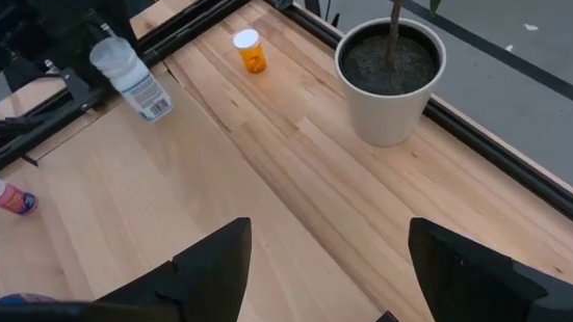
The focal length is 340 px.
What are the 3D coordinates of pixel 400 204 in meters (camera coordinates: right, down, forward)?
(0.158, 0.060, 0.458)

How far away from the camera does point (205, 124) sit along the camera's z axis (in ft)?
1.312

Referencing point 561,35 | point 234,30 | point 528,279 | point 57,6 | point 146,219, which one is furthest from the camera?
point 561,35

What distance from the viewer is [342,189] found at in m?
0.487

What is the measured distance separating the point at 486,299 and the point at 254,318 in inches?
9.80

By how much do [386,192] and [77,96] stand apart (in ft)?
1.967

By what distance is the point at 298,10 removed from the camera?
0.680 m

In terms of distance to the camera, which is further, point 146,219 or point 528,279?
point 146,219

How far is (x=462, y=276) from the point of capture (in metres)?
0.075

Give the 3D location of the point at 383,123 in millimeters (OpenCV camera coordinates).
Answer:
(127, -49, 438)

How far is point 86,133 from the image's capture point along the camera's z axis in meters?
0.430

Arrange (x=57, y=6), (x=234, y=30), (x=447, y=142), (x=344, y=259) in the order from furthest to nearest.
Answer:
(x=234, y=30)
(x=447, y=142)
(x=344, y=259)
(x=57, y=6)

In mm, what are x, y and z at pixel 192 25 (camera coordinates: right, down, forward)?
(-194, -283, 722)

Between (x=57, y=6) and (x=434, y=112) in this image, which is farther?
(x=434, y=112)

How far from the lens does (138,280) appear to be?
0.216 ft

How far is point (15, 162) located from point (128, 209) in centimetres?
44.2

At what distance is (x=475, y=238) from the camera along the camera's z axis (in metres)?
0.417

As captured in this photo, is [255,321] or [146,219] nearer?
[255,321]

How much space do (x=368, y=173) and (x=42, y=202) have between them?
0.547 m

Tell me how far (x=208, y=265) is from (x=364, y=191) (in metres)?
0.428

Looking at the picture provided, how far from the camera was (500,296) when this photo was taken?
0.207 feet

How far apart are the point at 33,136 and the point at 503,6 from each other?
6.890 feet

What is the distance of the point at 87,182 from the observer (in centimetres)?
39.3
